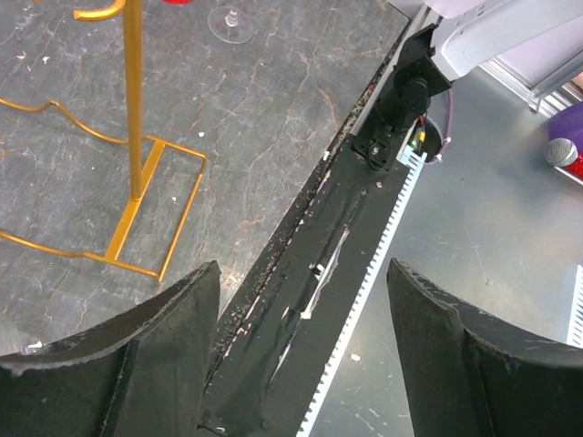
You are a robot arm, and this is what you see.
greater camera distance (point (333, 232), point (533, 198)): point (533, 198)
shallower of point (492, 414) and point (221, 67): point (492, 414)
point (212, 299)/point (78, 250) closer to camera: point (212, 299)
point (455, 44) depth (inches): 18
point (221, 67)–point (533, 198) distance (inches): 23
